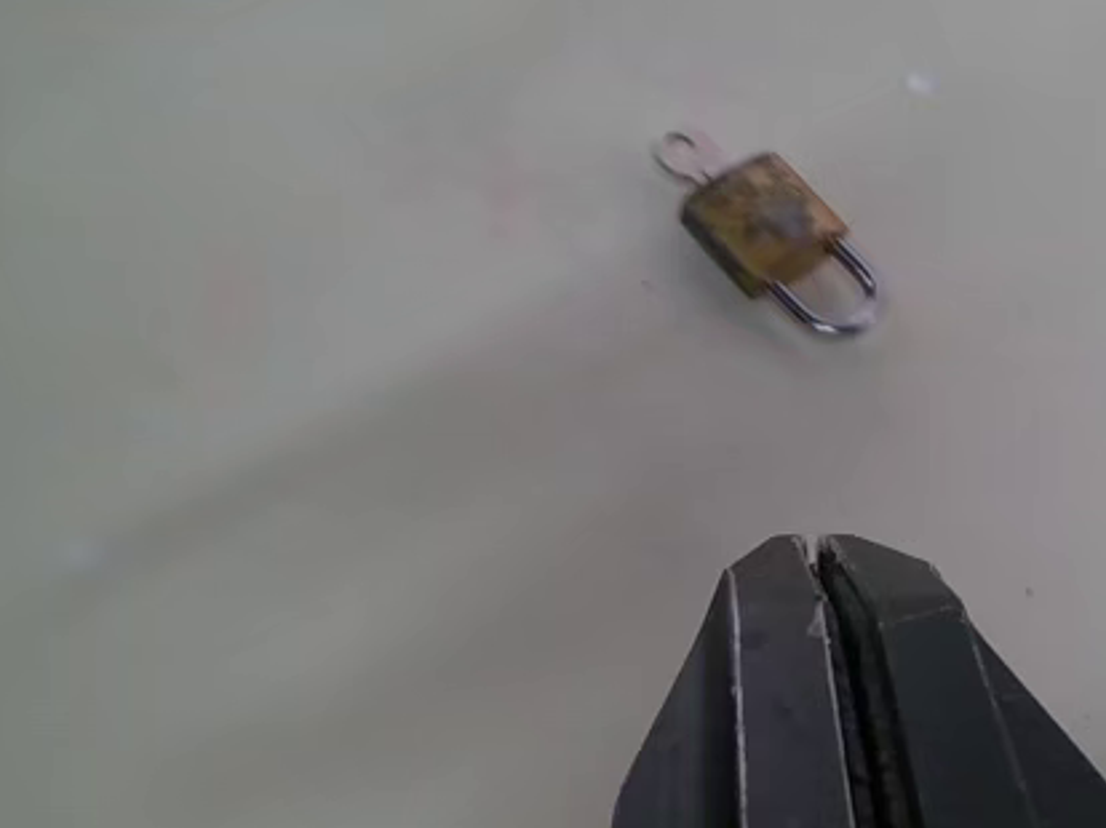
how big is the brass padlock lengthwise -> Estimated 5.6cm.
